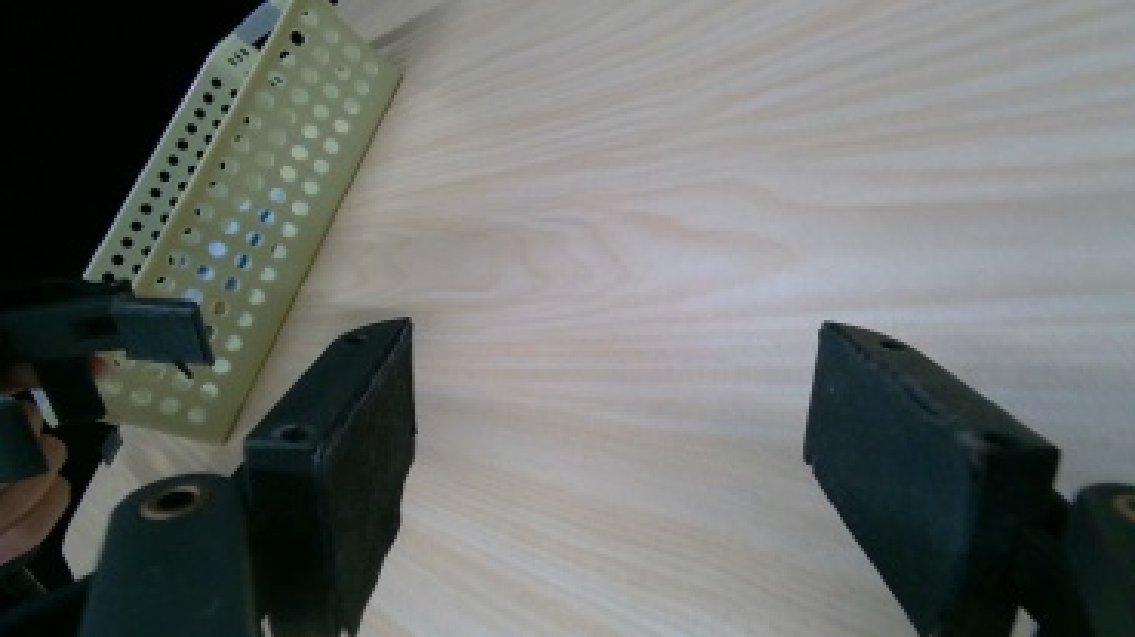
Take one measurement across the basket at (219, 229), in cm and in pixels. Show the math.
Actual span ≈ 27.4 cm
Opposite edges: (123, 424), (328, 0)
Span in the image = √((328 − 123)² + (424 − 0)²) = 471 px
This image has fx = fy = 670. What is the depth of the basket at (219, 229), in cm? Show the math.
Depth = focal length × actual span ÷ span in the image = 670 × 27.4 ÷ 471 = 39.0 cm
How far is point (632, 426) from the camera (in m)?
0.190
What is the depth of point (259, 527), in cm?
6.7
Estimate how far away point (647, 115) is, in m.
0.245
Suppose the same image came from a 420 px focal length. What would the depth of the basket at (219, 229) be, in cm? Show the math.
Depth = focal length × actual span ÷ span in the image = 420 × 27.4 ÷ 471 = 24.4 cm
